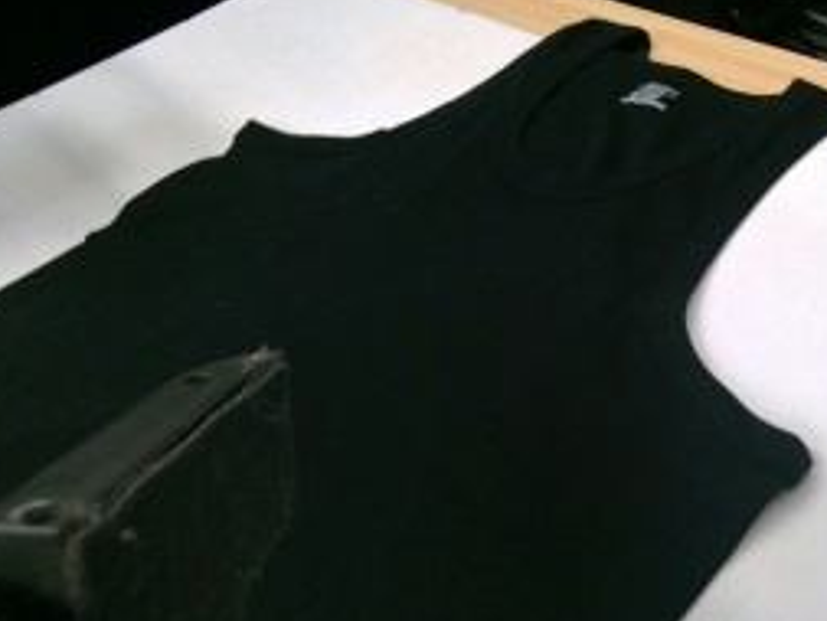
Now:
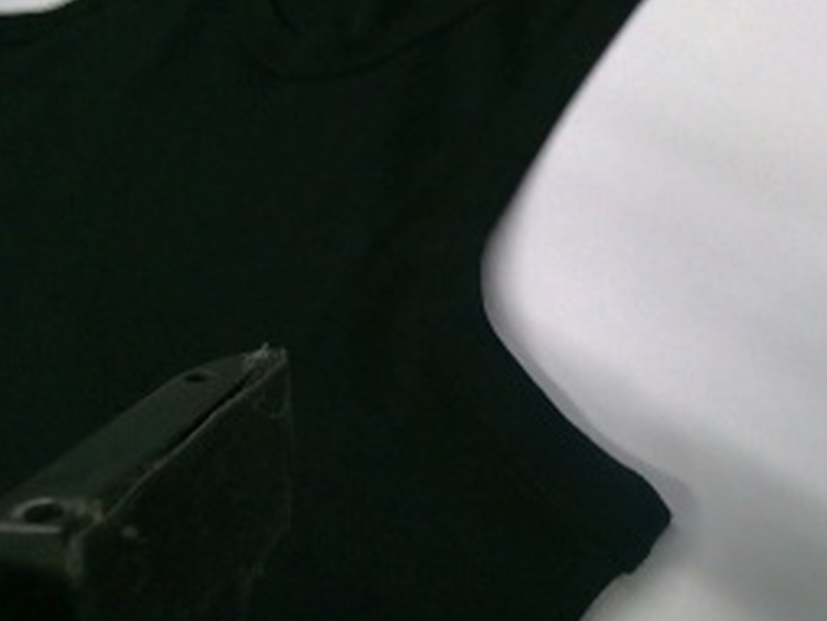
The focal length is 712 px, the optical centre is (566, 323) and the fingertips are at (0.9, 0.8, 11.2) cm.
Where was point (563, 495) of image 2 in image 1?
[744, 444]
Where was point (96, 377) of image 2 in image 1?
[412, 362]
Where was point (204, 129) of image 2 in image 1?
[477, 222]
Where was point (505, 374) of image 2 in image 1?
[703, 376]
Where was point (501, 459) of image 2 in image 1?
[702, 423]
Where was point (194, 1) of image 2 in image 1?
[463, 145]
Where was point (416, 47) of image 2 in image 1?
[628, 190]
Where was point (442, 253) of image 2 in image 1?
[659, 306]
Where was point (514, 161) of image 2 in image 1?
[702, 260]
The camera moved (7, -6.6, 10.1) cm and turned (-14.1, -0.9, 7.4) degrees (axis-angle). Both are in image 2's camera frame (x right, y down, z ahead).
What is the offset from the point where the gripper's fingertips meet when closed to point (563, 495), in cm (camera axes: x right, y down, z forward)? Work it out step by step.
In image 1: (744, 444)
Lens distortion: small
Without the rotation = (744, 444) rotated by (14.1, 0.9, -7.4) degrees = (757, 244)
Disparity in y = 244 - 495 = -251 px
Pixels from centre = 244 - 323 = -79 px
Depth = (focal length · move down - pixels from centre · move ahead) / disparity = (712 · (-6.6) - (-79) · 10.1) / (-251) = (-4699.2 - (-797.9)) / (-251) = -3901.3 / (-251) = 15.5 cm
Right of the camera = (x - centre x) · depth / focal length = (563 - 566) · 15.5 / 712 = -0.1 cm
Down from the camera = (y - centre y) · depth / focal length = (495 - 323) · 15.5 / 712 = 3.7 cm
From the fingertips = (right, down, depth) - fingertips = (-0.1, 3.7, 15.5) - (0.9, 0.8, 11.2) = (-1.0, 2.9, 4.3) cm
Between the fingers? no
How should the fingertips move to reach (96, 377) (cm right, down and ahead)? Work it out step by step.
In image 1: (412, 362)
Lens distortion: small
Without the rotation = (412, 362) rotated by (14.1, 0.9, -7.4) degrees = (417, 205)
Disparity in x = 417 - 96 = 321 px
Pixels from centre = 417 - 566 = -149 px
Depth = (focal length · move right - pixels from centre · move ahead) / disparity = (712 · 7 - (-149) · 10.1) / 321 = (4984 - (-1504.9)) / 321 = 6488.9 / 321 = 20.2 cm
Right of the camera ≈ -13.5 cm
Down from the camera ≈ 1.6 cm
From the fingertips = (right, down, depth) - fingertips = (-13.5, 1.6, 20.2) - (0.9, 0.8, 11.2) = (-14.4, 0.8, 9.0) cm
Between the fingers? no
